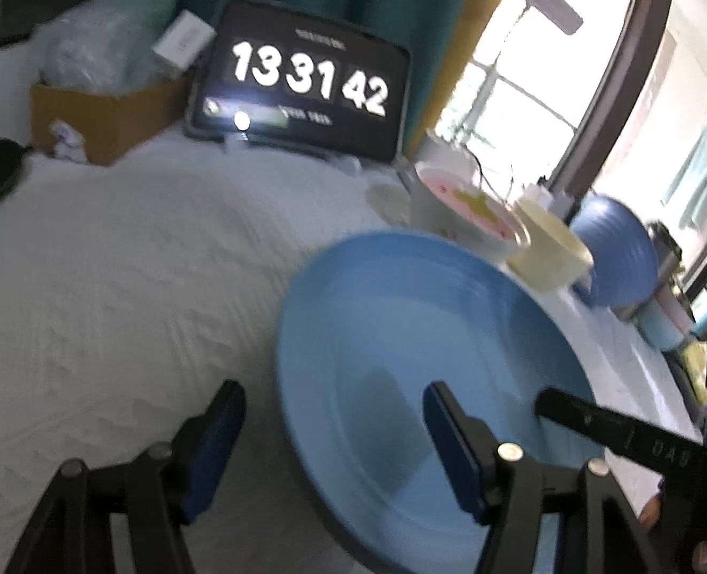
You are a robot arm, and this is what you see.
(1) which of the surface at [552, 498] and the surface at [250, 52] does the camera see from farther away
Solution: surface at [250, 52]
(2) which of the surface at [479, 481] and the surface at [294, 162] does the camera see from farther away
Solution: surface at [294, 162]
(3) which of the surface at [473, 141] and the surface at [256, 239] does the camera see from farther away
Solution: surface at [473, 141]
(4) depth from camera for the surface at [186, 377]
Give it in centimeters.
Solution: 12.4
